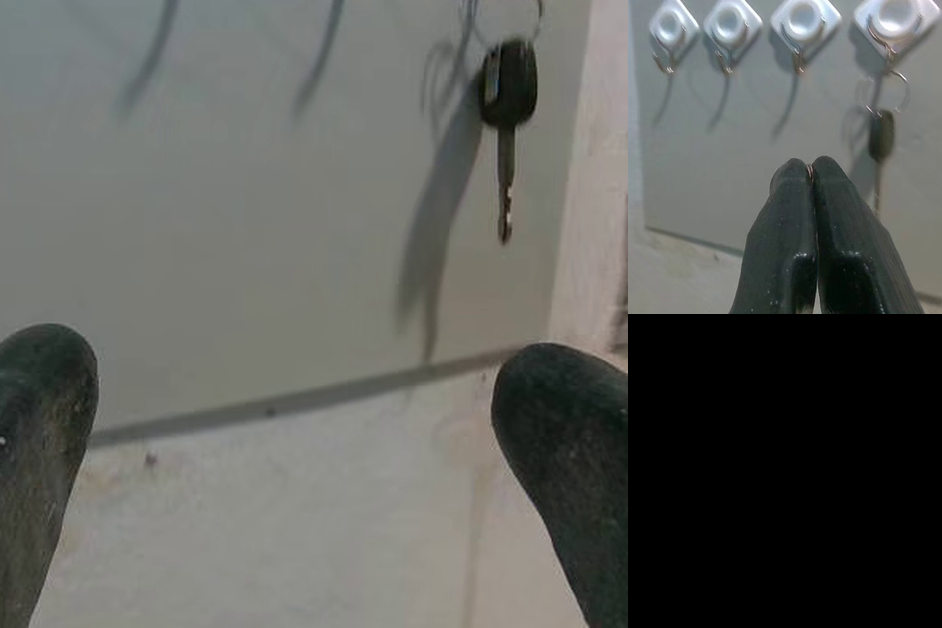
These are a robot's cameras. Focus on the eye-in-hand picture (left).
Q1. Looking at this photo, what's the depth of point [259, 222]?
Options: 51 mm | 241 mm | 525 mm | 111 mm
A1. 241 mm

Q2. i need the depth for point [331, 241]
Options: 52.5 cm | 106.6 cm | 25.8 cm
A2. 25.8 cm

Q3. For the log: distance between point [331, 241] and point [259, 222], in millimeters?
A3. 33 mm

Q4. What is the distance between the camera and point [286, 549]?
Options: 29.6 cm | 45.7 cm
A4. 29.6 cm

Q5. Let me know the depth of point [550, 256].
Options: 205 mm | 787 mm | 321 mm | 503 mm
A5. 321 mm

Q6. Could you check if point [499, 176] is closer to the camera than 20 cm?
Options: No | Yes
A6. No

